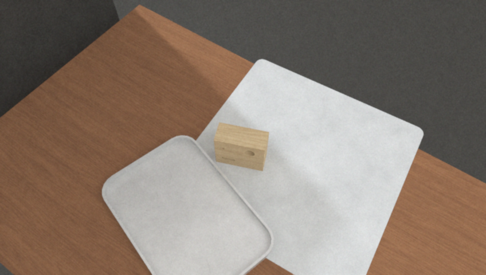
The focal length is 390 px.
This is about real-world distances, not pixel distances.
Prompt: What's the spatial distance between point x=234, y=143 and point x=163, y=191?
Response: Roughly 5.5 in.

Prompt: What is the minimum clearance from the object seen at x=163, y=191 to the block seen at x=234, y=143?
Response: Roughly 0.3 in.

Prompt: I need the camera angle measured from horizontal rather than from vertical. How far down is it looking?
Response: Roughly 58°.

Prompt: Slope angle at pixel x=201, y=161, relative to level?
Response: Roughly 0°.

